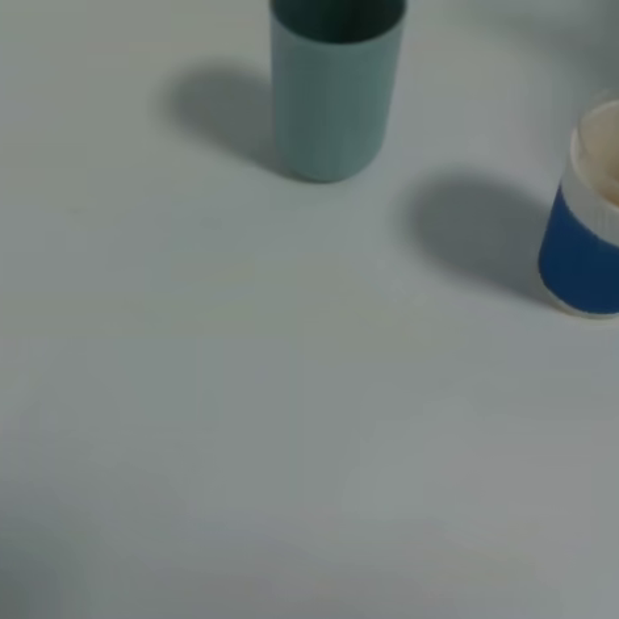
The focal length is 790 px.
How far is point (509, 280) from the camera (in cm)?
40.6
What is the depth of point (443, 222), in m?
0.427
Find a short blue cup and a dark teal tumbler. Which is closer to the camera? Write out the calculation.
Short blue cup: pixel (609, 230), depth ≈ 33.6 cm
Dark teal tumbler: pixel (338, 86), depth ≈ 38.0 cm
Compare the depths: 33.6 < 38.0
Closer: short blue cup
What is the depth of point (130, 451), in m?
0.363
